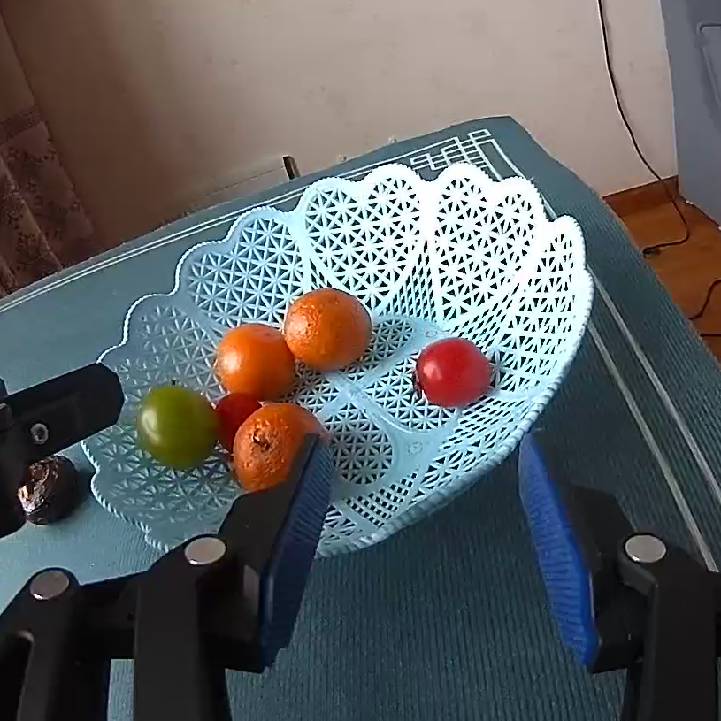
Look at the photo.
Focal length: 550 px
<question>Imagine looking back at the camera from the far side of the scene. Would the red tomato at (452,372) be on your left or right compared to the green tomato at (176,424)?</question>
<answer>left</answer>
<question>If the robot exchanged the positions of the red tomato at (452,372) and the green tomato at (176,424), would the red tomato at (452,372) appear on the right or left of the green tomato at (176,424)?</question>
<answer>left</answer>
